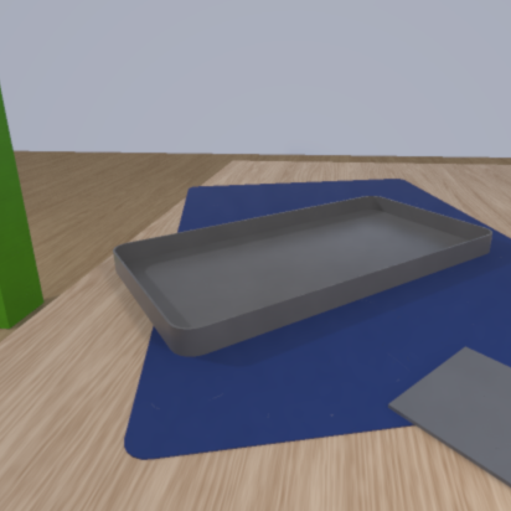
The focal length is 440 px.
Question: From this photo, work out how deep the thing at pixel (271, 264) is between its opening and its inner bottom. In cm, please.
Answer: 2.2

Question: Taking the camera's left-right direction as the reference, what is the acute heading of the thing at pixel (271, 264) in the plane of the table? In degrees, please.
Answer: 29

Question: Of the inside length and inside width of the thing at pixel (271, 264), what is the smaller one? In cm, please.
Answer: 21.3

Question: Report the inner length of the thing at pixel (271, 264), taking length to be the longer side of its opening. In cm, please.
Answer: 39.7

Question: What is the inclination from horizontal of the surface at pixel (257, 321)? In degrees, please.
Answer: 90

